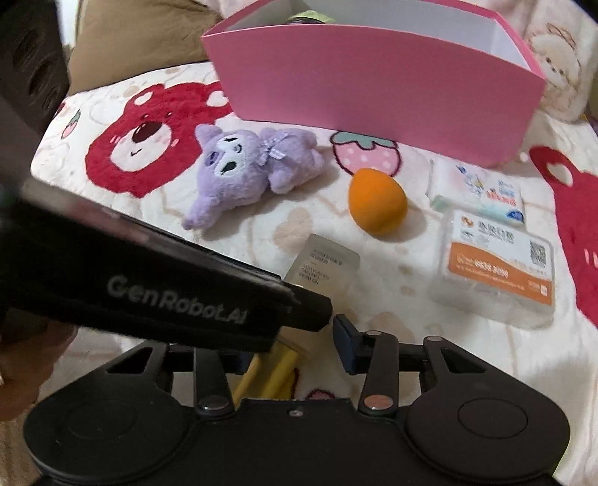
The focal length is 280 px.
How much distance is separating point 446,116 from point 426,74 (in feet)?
0.133

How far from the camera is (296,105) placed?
23.1 cm

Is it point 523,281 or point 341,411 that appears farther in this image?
point 523,281

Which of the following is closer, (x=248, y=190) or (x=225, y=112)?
(x=248, y=190)

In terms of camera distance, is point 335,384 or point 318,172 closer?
point 335,384

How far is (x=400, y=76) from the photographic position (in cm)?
16.2

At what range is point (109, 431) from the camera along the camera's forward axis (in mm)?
38

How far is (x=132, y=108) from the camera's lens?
1.106 feet

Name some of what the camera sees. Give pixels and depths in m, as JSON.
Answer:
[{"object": "pink box", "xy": [374, 82], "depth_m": 0.178}, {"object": "gold cap", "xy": [273, 370], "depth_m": 0.140}]

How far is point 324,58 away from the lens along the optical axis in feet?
0.568

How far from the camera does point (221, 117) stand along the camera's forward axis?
28.1 centimetres

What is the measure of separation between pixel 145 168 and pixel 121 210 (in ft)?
0.187

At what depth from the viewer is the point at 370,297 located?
0.552 ft

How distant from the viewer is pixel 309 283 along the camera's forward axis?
0.152 metres

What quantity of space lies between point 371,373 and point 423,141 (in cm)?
21.4

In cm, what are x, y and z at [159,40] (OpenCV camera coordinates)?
(-24.8, -39.3, 33.8)

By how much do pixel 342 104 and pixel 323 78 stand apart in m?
0.030

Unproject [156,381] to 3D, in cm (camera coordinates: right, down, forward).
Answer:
(-3.6, 3.2, 6.1)
